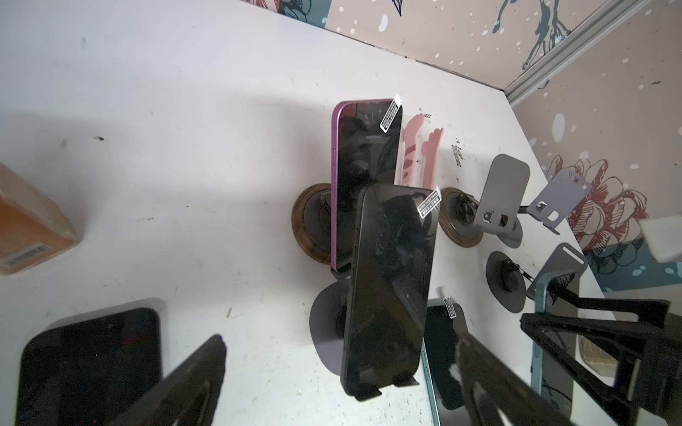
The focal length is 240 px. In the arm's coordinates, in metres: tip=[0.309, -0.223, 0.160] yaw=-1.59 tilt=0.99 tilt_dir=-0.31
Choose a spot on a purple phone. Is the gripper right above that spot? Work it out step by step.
Purple phone: pixel (363, 148)
Going straight down, the gripper lands at: (270, 341)
Offset right in the image ≈ 0.038 m
Offset up in the image ≈ 0.130 m
Image right, in the arm's axes = (cos(yaw), sin(yaw)) = (cos(-1.59), sin(-1.59)) = (-0.019, -1.000)
Image up, in the arm's axes = (-sin(yaw), cos(yaw)) = (1.000, -0.019)
Move = offset right × image right + offset up × image up = 0.038 × (-0.019, -1.000) + 0.130 × (1.000, -0.019) = (0.129, -0.040) m
Target = tip + move = (0.309, -0.223) + (0.129, -0.040) = (0.438, -0.263) m
Length of the move = √(0.129² + (-0.040)²) = 0.135 m
Lined up (within 0.02 m)? 0.135 ≥ 0.02, so no
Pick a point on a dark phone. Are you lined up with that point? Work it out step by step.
Dark phone: pixel (91, 364)
Going straight down, the gripper lands at: (270, 341)
Offset right in the image ≈ -0.119 m
Offset up in the image ≈ -0.012 m
Image right, in the arm's axes = (cos(yaw), sin(yaw)) = (cos(-1.59), sin(-1.59)) = (-0.019, -1.000)
Image up, in the arm's axes = (-sin(yaw), cos(yaw)) = (1.000, -0.019)
Move = offset right × image right + offset up × image up = -0.119 × (-0.019, -1.000) + (-0.012) × (1.000, -0.019) = (-0.010, 0.119) m
Target = tip + move = (0.309, -0.223) + (-0.010, 0.119) = (0.299, -0.104) m
Length of the move = √((-0.010)² + 0.119²) = 0.119 m
Lined up (within 0.02 m)? 0.119 ≥ 0.02, so no
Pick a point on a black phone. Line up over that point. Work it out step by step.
Black phone: pixel (394, 235)
Going straight down, the gripper lands at: (270, 341)
Offset right in the image ≈ 0.060 m
Offset up in the image ≈ 0.064 m
Image right, in the arm's axes = (cos(yaw), sin(yaw)) = (cos(-1.59), sin(-1.59)) = (-0.019, -1.000)
Image up, in the arm's axes = (-sin(yaw), cos(yaw)) = (1.000, -0.019)
Move = offset right × image right + offset up × image up = 0.060 × (-0.019, -1.000) + 0.064 × (1.000, -0.019) = (0.063, -0.061) m
Target = tip + move = (0.309, -0.223) + (0.063, -0.061) = (0.372, -0.284) m
Length of the move = √(0.063² + (-0.061)²) = 0.088 m
Lined up already (within 0.02 m)? 0.088 ≥ 0.02, so no
